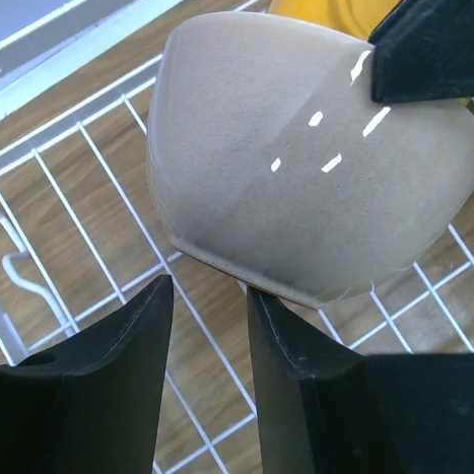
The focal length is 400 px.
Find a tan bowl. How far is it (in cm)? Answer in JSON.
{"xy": [307, 189], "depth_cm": 9.9}
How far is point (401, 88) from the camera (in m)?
0.084
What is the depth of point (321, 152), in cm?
9.6
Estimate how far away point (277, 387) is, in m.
0.068
